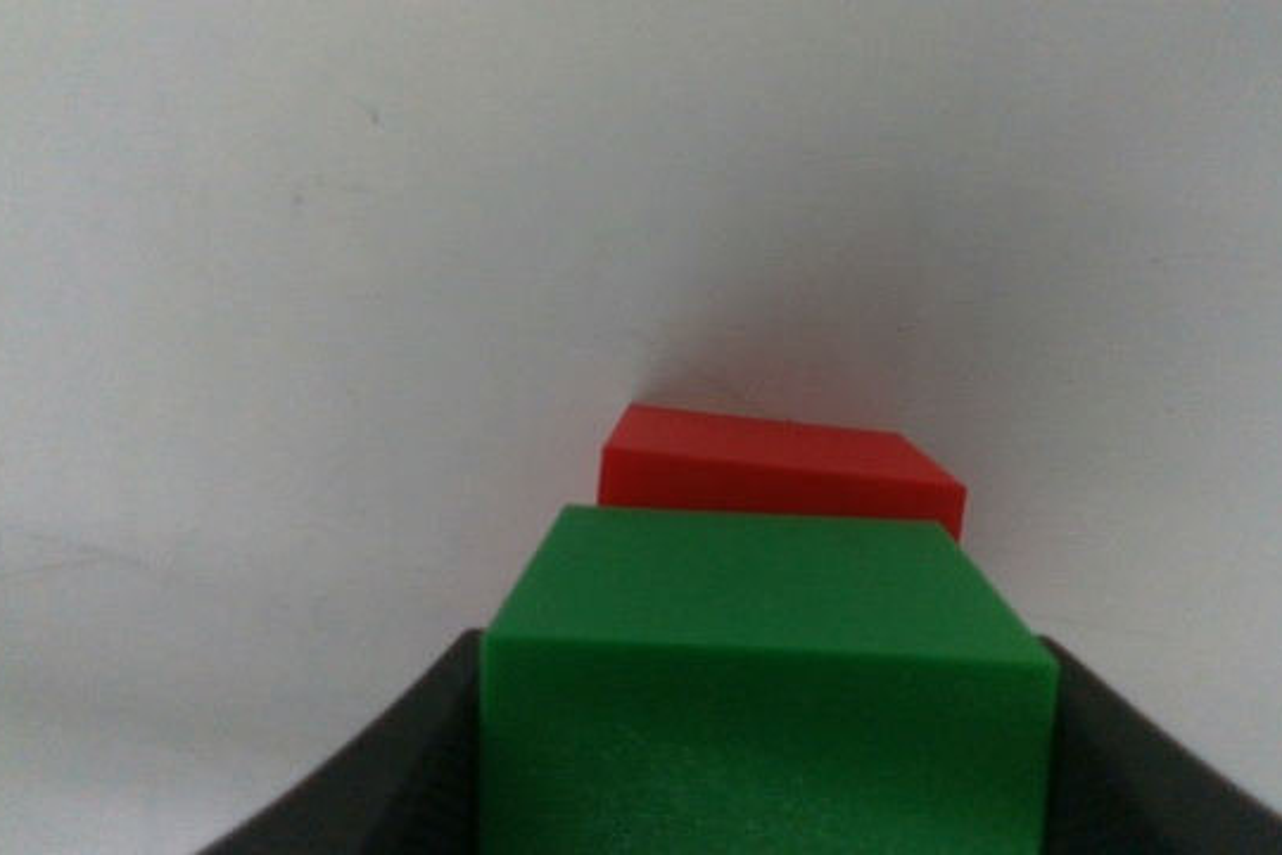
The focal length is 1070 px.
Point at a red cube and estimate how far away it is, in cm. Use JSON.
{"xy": [787, 464], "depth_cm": 15.9}
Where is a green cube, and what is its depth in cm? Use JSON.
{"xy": [765, 689], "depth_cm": 9.6}
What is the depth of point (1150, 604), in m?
0.20
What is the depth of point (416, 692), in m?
0.10
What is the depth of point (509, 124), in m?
0.19
